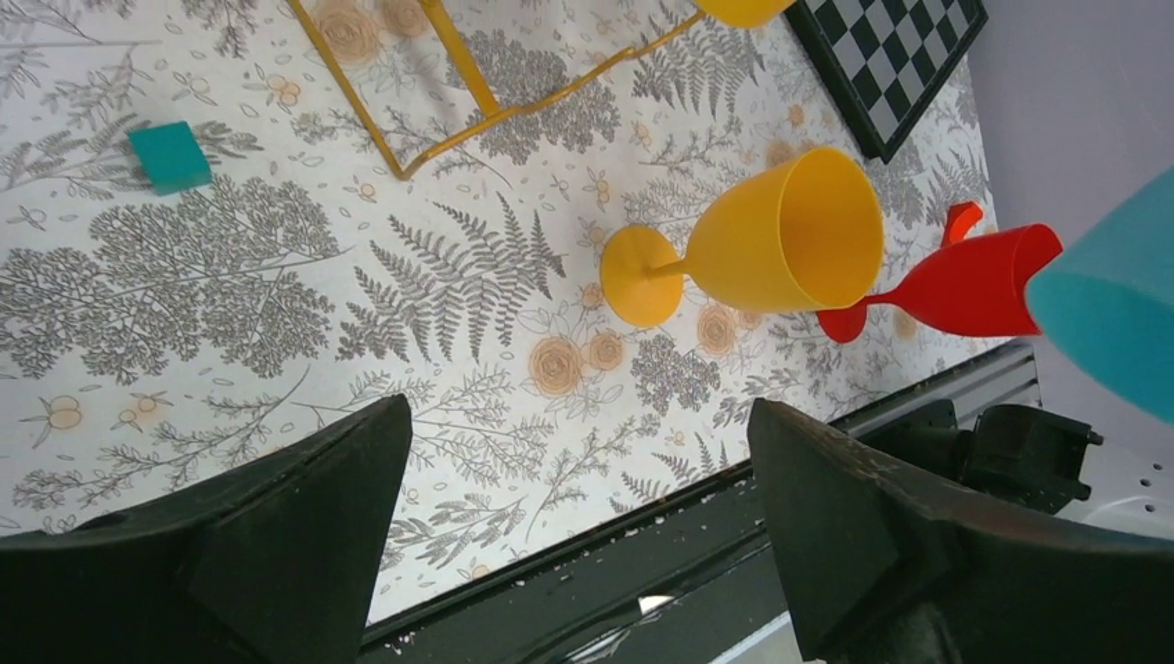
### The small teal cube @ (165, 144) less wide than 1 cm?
No

